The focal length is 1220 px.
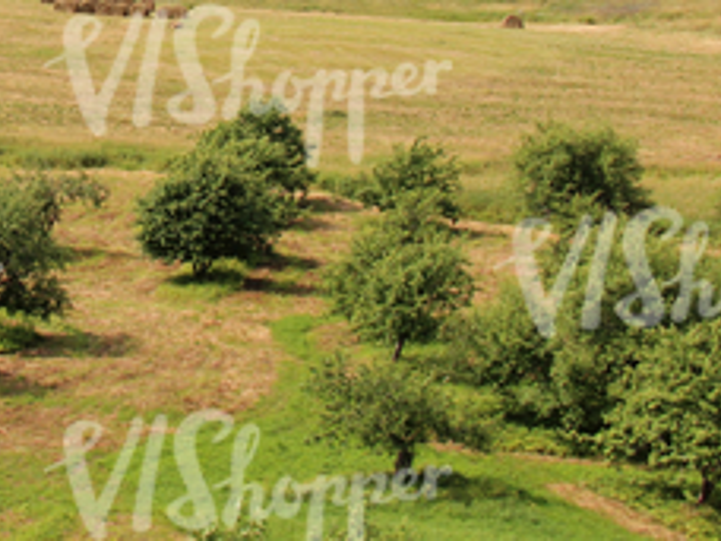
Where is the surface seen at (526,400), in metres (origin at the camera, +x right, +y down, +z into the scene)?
(5.13, 4.10, 39.90)

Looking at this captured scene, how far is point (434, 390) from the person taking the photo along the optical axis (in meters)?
34.4

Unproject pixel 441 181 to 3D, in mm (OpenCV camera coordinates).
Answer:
(3750, -4265, 60181)

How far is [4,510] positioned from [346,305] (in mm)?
16855

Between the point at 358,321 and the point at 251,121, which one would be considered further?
the point at 251,121

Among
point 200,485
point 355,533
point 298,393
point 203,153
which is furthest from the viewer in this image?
point 203,153

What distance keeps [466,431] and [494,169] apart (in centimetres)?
4146

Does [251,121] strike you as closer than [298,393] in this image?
No

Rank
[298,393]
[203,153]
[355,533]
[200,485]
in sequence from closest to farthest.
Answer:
[355,533] → [200,485] → [298,393] → [203,153]

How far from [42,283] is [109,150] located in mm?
31446

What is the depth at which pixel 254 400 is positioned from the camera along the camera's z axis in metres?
40.9

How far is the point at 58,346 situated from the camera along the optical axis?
1750 inches

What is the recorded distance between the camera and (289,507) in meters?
32.8

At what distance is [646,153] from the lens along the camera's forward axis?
80058 millimetres

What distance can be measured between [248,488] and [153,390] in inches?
333

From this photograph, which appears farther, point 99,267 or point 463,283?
point 99,267

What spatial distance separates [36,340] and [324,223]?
22.7 metres

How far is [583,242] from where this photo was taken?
41.1m

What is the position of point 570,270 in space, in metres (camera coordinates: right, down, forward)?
(6.56, 0.00, 40.41)

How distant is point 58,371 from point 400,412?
14.3 meters

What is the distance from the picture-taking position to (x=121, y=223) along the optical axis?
200ft

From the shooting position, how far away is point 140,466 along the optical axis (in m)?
35.2

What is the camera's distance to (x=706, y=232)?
5546 cm
